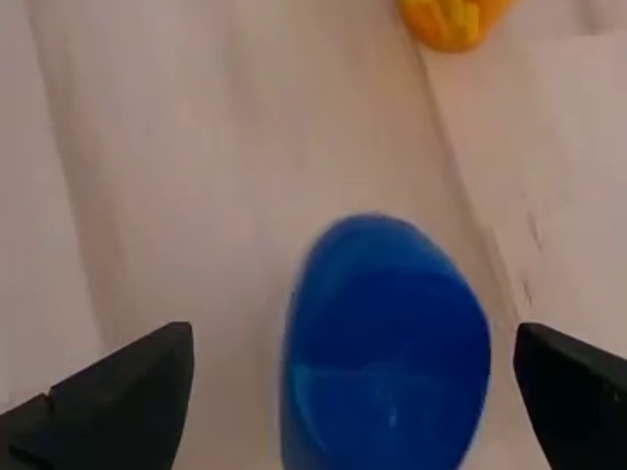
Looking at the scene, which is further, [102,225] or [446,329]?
[102,225]

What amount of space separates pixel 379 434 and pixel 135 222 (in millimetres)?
125

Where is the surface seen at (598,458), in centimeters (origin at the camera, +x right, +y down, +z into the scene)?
(4.2, 3.3, 8.1)

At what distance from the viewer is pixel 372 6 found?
8.75 inches

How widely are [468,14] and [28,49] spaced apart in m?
0.160

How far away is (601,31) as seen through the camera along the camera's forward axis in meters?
0.233

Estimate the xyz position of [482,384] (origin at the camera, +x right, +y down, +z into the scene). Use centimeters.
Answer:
(3.3, 2.9, 10.9)

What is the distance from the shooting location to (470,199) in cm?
21.1

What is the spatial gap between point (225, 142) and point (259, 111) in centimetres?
1.8

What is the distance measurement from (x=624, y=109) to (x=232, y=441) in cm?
19.8

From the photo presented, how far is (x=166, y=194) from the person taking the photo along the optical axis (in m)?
0.197

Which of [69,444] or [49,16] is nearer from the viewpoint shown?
[69,444]

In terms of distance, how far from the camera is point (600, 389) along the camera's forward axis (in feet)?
0.264

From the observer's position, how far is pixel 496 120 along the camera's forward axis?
21.9cm

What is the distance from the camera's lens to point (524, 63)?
22.5 centimetres

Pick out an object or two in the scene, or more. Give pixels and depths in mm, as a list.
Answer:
- blue-capped bottle (386, 367): 104 mm

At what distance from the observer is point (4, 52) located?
0.201 metres
